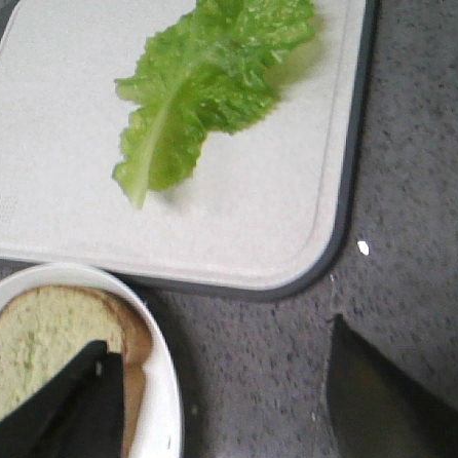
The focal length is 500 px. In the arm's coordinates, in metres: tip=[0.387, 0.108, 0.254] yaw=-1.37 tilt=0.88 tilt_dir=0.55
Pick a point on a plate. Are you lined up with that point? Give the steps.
Plate: pixel (159, 411)
Where the gripper would land if it went straight down: (342, 425)
Error right in the picture ≈ -0.089 m
Error up in the picture ≈ 0.010 m
Picture right, in the arm's axes = (cos(yaw), sin(yaw)) = (cos(-1.37), sin(-1.37)) = (0.199, -0.980)
Picture up, in the arm's axes = (-sin(yaw), cos(yaw)) = (0.980, 0.199)
Move = error right × picture right + error up × picture up = -0.089 × (0.199, -0.980) + 0.010 × (0.980, 0.199) = (-0.008, 0.089) m
New position = tip + move = (0.387, 0.108) + (-0.008, 0.089) = (0.379, 0.197) m
Length of the move = √((-0.008)² + 0.089²) = 0.089 m
Lined up (within 0.02 m)? 0.089 ≥ 0.02, so no
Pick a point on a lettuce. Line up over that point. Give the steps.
Lettuce: pixel (200, 87)
Where the gripper would land if it went straight down: (342, 425)
Error right in the picture ≈ -0.056 m
Error up in the picture ≈ 0.193 m
Picture right, in the arm's axes = (cos(yaw), sin(yaw)) = (cos(-1.37), sin(-1.37)) = (0.199, -0.980)
Picture up, in the arm's axes = (-sin(yaw), cos(yaw)) = (0.980, 0.199)
Move = error right × picture right + error up × picture up = -0.056 × (0.199, -0.980) + 0.193 × (0.980, 0.199) = (0.178, 0.093) m
New position = tip + move = (0.387, 0.108) + (0.178, 0.093) = (0.565, 0.201) m
Length of the move = √(0.178² + 0.093²) = 0.201 m
Lined up before moving (within 0.02 m)? 0.201 ≥ 0.02, so no
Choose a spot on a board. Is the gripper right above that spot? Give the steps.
Board: pixel (236, 226)
Where the gripper would land if it went straight down: (342, 425)
Error right in the picture ≈ -0.042 m
Error up in the picture ≈ 0.103 m
Picture right, in the arm's axes = (cos(yaw), sin(yaw)) = (cos(-1.37), sin(-1.37)) = (0.199, -0.980)
Picture up, in the arm's axes = (-sin(yaw), cos(yaw)) = (0.980, 0.199)
Move = error right × picture right + error up × picture up = -0.042 × (0.199, -0.980) + 0.103 × (0.980, 0.199) = (0.093, 0.062) m
New position = tip + move = (0.387, 0.108) + (0.093, 0.062) = (0.480, 0.170) m
Length of the move = √(0.093² + 0.062²) = 0.112 m
Lined up (within 0.02 m)? 0.112 ≥ 0.02, so no
